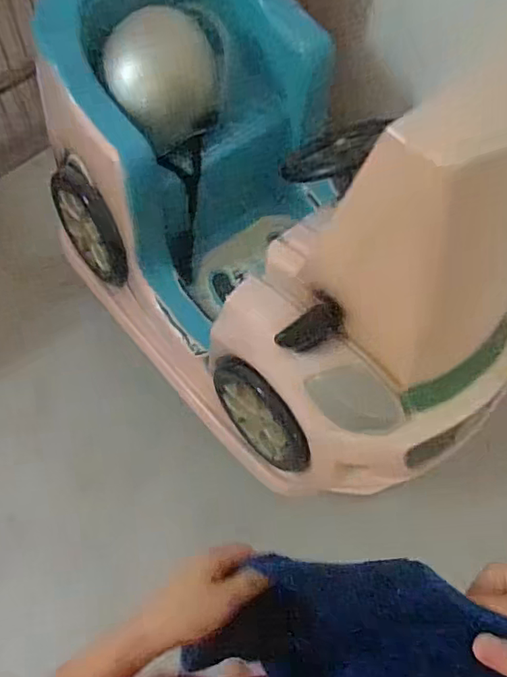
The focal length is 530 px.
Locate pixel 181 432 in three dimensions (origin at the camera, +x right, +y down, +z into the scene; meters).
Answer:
(-0.243, 0.330, 1.738)

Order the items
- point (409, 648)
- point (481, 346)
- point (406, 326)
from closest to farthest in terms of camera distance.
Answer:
point (409, 648) < point (406, 326) < point (481, 346)

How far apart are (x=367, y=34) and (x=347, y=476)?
1.09 m

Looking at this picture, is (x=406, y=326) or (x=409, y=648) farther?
(x=406, y=326)

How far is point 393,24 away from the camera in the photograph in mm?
1471

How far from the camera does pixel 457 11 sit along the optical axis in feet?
4.60

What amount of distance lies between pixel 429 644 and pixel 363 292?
21.26 inches

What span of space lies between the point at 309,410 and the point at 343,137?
0.42 meters

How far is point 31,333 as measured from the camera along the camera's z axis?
157.7 centimetres

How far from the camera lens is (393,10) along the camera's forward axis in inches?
57.24

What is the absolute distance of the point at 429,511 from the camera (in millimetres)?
1604

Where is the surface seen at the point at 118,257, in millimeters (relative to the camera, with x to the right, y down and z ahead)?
(-292, -154, 1169)

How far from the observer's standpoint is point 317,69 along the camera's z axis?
1182 millimetres

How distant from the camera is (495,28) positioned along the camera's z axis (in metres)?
1.40

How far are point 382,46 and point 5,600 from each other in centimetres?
162.9

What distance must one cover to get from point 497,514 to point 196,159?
47.04 inches

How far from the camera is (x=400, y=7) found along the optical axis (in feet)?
4.73

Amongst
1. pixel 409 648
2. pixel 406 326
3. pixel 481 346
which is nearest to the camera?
pixel 409 648

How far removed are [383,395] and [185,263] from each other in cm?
56.5

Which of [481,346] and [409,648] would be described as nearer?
[409,648]

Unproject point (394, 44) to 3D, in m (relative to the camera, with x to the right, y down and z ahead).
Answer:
(0.305, -0.635, 1.491)

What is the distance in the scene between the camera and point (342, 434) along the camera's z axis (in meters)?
0.93
